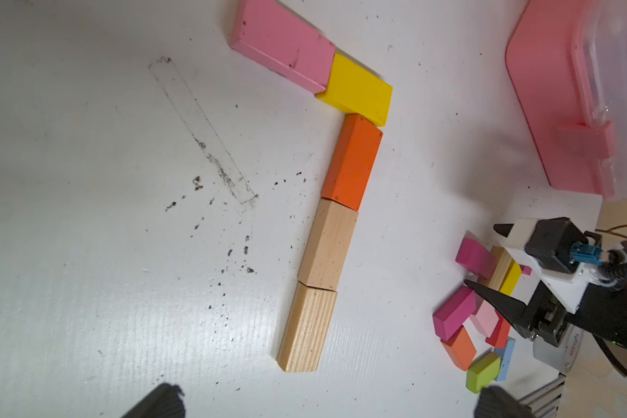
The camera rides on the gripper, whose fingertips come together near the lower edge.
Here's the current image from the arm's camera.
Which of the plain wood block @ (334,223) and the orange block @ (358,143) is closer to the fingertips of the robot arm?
plain wood block

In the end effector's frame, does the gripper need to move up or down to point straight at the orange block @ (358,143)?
up

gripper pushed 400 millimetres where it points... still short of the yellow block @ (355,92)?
Nope

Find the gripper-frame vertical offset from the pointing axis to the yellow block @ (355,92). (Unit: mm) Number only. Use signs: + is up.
70

